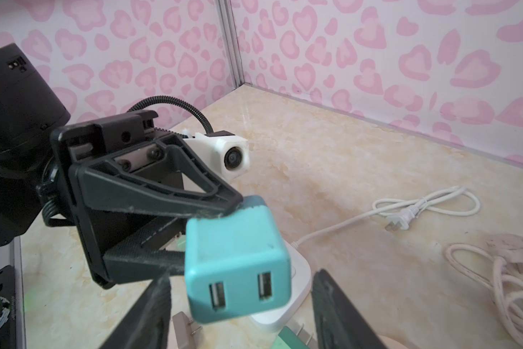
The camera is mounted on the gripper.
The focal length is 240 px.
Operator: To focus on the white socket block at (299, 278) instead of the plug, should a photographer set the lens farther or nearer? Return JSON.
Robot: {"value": "farther"}
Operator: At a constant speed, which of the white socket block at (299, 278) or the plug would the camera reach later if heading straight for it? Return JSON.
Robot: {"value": "the white socket block"}
